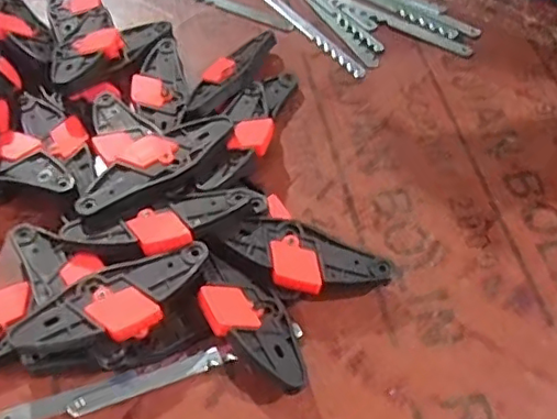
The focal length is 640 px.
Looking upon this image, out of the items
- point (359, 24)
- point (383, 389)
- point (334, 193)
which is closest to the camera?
point (383, 389)

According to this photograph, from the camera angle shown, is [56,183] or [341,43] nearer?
[56,183]

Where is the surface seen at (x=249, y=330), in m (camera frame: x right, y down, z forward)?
(-0.018, 0.075, 0.397)

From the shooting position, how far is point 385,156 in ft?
1.68

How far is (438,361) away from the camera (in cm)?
41.1

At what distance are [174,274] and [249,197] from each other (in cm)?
7.9

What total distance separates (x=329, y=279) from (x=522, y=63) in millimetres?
300

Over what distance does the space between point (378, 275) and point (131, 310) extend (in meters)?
0.16

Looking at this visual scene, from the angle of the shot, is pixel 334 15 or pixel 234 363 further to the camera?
pixel 334 15

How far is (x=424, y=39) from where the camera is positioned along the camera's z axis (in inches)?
23.44

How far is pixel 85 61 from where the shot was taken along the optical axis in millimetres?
521

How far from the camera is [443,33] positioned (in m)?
0.60

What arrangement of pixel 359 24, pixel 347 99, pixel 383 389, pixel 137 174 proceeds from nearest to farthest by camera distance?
pixel 383 389
pixel 137 174
pixel 347 99
pixel 359 24

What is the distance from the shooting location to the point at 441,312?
433mm

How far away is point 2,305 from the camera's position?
0.42 metres

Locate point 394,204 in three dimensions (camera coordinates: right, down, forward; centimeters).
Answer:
(8.8, -0.4, 48.3)

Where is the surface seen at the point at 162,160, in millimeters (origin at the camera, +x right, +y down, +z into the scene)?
(-82, -35, 450)

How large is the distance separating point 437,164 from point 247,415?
24.7 cm

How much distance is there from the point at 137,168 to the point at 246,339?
0.473 ft

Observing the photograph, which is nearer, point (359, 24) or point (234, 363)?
point (234, 363)

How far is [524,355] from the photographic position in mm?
415

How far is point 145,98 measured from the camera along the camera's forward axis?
0.53 m

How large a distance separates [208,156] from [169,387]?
0.16 metres
